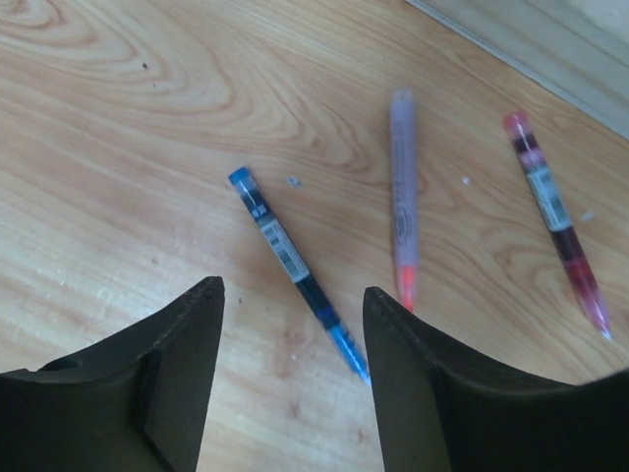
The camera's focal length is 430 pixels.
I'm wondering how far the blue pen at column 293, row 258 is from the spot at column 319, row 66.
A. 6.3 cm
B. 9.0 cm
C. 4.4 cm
B

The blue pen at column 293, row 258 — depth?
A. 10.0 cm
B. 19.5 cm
B

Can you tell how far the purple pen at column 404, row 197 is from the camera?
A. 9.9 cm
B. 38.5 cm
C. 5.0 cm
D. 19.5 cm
D

